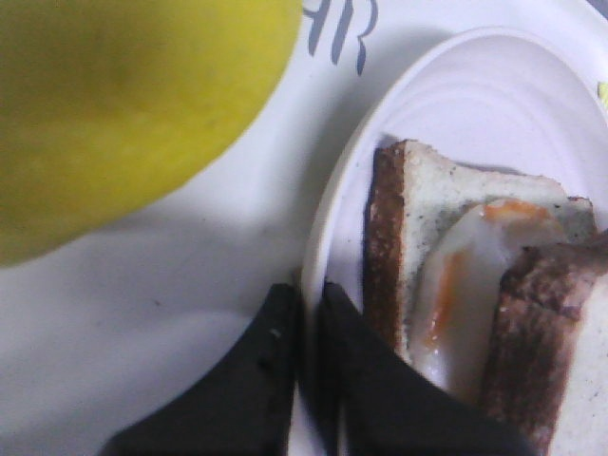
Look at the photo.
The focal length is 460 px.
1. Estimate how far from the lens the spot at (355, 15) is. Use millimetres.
Depth: 164 mm.
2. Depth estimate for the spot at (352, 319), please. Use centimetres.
It's about 9.9 cm away.
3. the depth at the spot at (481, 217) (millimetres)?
The depth is 141 mm.
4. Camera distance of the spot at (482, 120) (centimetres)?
18.4 cm.
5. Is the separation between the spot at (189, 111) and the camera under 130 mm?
Yes.
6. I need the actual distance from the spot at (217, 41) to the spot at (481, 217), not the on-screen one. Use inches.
Looks like 4.1 in.
